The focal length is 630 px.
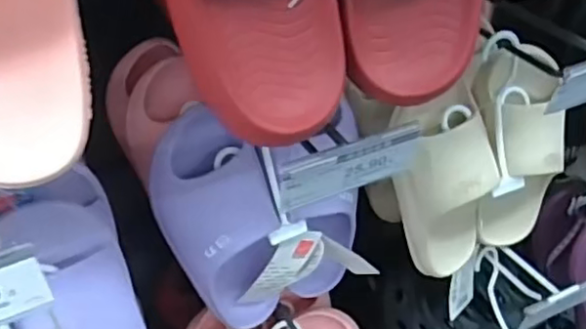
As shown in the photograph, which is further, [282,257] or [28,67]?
[282,257]

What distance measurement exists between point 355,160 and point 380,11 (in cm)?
9.6

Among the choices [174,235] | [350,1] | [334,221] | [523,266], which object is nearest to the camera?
[350,1]

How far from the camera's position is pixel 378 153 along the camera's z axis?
0.42m

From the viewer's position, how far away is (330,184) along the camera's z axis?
0.42 meters

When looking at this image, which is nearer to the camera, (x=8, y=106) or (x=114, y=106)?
(x=8, y=106)

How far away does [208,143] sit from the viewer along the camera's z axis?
1.928 feet

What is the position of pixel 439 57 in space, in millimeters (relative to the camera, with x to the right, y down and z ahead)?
(91, -66, 391)

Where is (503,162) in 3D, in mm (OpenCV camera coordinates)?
(212, -2, 638)

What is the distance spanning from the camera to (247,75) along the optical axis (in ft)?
1.16

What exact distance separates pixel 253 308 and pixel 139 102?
0.25m

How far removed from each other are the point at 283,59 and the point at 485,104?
0.34 meters

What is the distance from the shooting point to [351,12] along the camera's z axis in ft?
1.23

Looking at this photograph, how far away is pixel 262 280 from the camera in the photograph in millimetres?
658

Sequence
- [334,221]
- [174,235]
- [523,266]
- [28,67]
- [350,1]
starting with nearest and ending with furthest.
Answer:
[28,67] < [350,1] < [174,235] < [334,221] < [523,266]

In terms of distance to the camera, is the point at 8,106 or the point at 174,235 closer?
the point at 8,106

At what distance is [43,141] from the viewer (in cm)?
34.2

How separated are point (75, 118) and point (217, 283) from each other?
30.7cm

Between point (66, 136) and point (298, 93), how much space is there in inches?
5.17

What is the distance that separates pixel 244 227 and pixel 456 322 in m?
0.39

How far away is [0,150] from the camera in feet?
1.10

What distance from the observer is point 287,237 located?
622 mm

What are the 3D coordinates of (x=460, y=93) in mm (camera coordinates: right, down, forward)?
(173, -74, 656)
